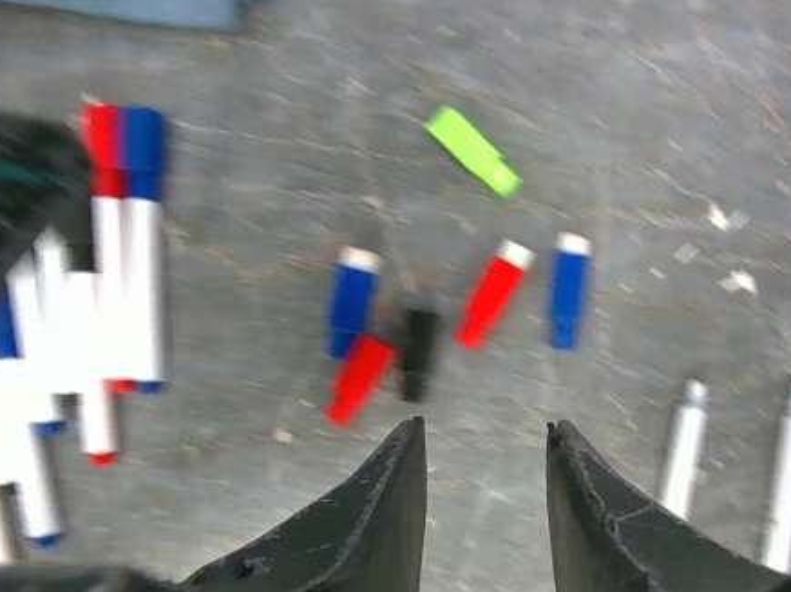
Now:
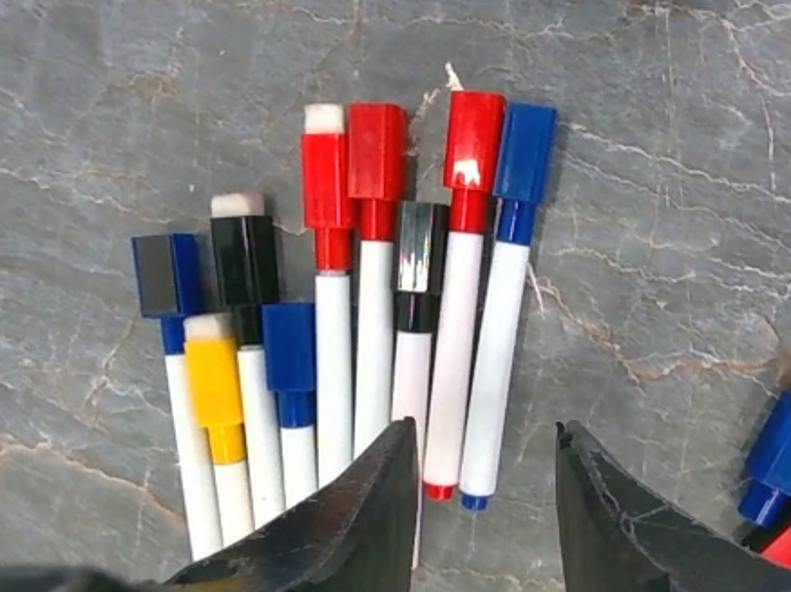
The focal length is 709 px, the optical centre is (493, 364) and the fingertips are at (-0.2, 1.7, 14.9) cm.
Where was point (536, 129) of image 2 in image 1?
[142, 123]
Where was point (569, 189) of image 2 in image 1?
[184, 164]
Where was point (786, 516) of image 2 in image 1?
[358, 351]
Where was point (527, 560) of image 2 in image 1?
[195, 430]
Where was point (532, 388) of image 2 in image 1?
[180, 302]
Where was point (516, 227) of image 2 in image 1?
[142, 189]
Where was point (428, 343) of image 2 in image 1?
[95, 279]
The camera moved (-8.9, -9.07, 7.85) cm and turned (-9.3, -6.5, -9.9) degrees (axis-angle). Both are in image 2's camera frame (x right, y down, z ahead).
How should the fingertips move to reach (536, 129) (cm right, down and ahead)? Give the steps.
In image 1: (142, 123)
Lens distortion: small
With the camera's turn undone = (142, 123) rotated by (9.3, 6.5, 9.9) degrees = (271, -52)
Parallax in x = 271 − 536 = -265 px
Pixels from centre = 271 − 493 = -222 px
Depth = (focal length × move right − pixels from centre × move ahead) / parallax = (709 × (-8.9) − (-222) × 7.85) / (-265) = (-6310.1 − (-1742.7)) / (-265) = -4567.4 / (-265) = 17.2 cm
Right of the camera = (x − centre x) × depth / focal length = (536 − 493) × 17.2 / 709 = 1.0 cm
Down from the camera = (y − centre y) × depth / focal length = (129 − 364) × 17.2 / 709 = -5.7 cm
Offset = (right, down, depth) − fingertips = (1.0, -5.7, 17.2) − (-0.2, 1.7, 14.9) = (1.2, -7.4, 2.3) cm
Between the fingers? no
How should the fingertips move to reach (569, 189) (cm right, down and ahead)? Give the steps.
In image 1: (184, 164)
Lens distortion: small
With the camera's turn undone = (184, 164) rotated by (9.3, 6.5, 9.9) degrees = (308, -2)
Parallax in x = 308 − 569 = -261 px
Pixels from centre = 308 − 493 = -185 px
Depth = (focal length × move right − pixels from centre × move ahead) / parallax = (709 × (-8.9) − (-185) × 7.85) / (-261) = (-6310.1 − (-1452.25)) / (-261) = -4857.85 / (-261) = 18.6 cm
Right of the camera = (x − centre x) × depth / focal length = (569 − 493) × 18.6 / 709 = 2.0 cm
Down from the camera = (y − centre y) × depth / focal length = (189 − 364) × 18.6 / 709 = -4.6 cm
Offset = (right, down, depth) − fingertips = (2.0, -4.6, 18.6) − (-0.2, 1.7, 14.9) = (2.2, -6.3, 3.7) cm
Between the fingers? no
